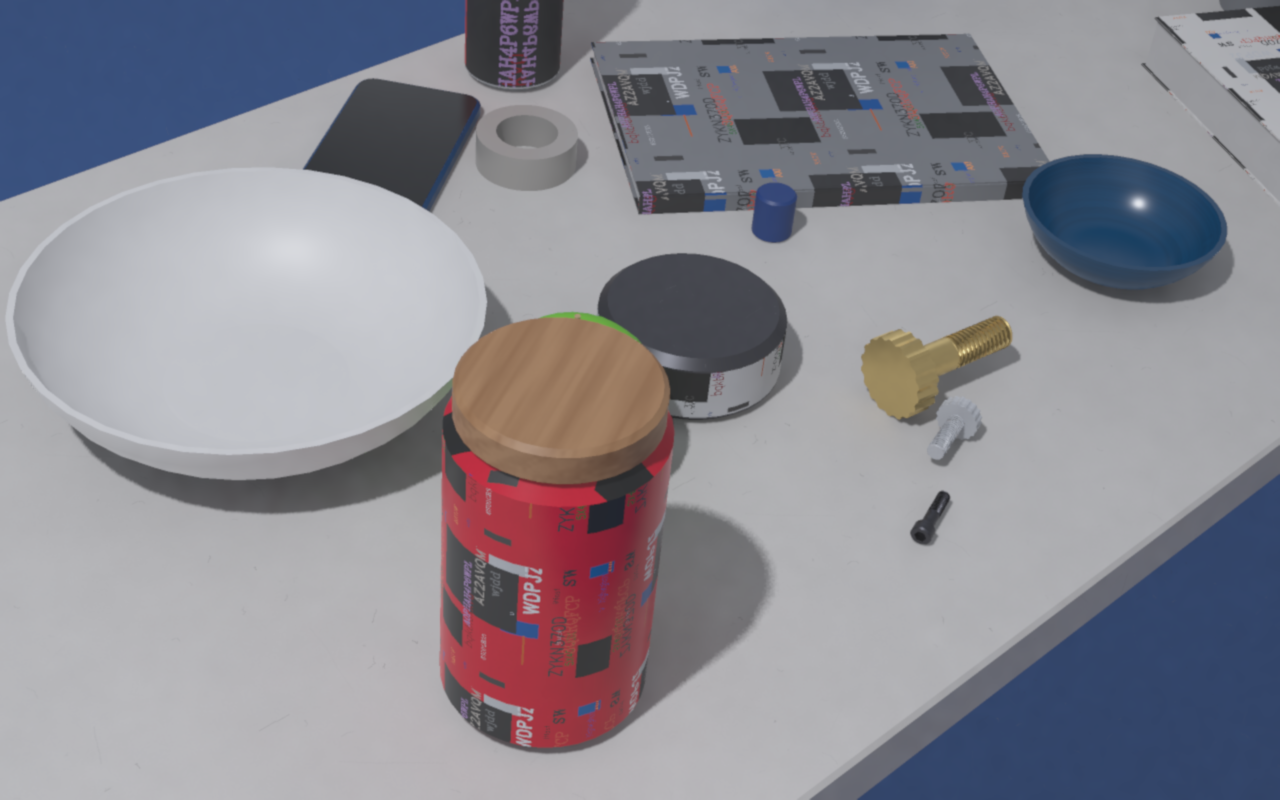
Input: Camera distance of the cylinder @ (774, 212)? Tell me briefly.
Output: From where the picture was taken, the cylinder @ (774, 212) is about 35.9 inches away.
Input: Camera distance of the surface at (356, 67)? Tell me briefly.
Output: From where the picture was taken, the surface at (356, 67) is about 99.6 inches away.
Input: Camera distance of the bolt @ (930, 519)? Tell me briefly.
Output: From where the picture was taken, the bolt @ (930, 519) is about 30.2 inches away.
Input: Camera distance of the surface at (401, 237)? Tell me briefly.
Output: From where the picture was taken, the surface at (401, 237) is about 33.2 inches away.
